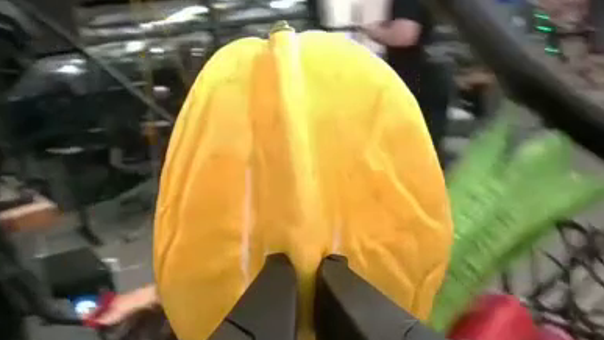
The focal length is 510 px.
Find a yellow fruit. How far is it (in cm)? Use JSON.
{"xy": [303, 177], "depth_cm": 10.6}
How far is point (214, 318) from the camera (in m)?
0.117
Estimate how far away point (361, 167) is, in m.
0.114
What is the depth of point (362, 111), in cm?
11.5
